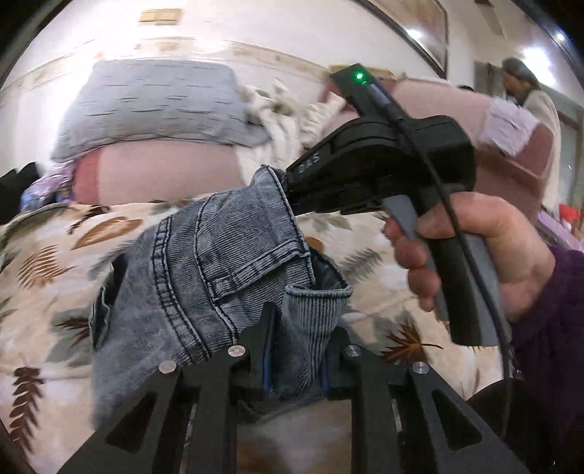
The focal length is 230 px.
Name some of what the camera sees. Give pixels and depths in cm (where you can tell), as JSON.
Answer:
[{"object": "grey pillow", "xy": [153, 106], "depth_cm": 40.7}, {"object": "pink pillow", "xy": [160, 171], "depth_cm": 49.5}, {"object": "leaf-print cover", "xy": [47, 263]}, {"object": "person", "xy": [529, 95]}]

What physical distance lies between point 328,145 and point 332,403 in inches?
8.15

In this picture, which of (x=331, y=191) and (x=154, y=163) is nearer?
(x=331, y=191)

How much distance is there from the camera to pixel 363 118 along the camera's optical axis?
0.296ft

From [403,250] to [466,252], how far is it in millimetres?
37

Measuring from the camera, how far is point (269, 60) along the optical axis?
2.259 feet

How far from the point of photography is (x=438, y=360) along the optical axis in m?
0.222

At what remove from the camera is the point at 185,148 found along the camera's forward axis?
52.1 cm

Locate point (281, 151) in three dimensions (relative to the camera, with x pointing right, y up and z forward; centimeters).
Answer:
(-2.8, 29.7, 62.4)

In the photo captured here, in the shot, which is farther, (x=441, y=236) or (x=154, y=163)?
(x=154, y=163)

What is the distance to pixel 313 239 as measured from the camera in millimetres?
465

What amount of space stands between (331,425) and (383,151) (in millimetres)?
207

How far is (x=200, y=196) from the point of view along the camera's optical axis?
0.567 m

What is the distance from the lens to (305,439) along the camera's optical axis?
0.136 m

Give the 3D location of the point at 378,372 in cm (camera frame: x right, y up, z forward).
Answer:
(3.0, -4.1, 6.4)

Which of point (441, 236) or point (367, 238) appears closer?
point (441, 236)

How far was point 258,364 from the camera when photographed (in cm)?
7.3

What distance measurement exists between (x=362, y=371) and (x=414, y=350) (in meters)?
0.236
